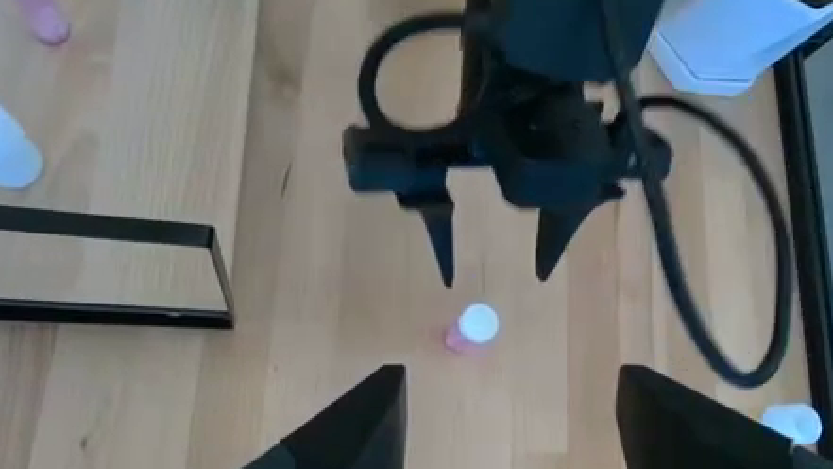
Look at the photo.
Does the right half of the photo contain more or less of the small pink medicine bottle at [44, 10] than the left half?
(A) more
(B) less
B
Explaining to a person looking back at the camera: is the white cap at [476, 322] on their left or right relative to the small pink medicine bottle at [44, 10]?
(A) left
(B) right
A
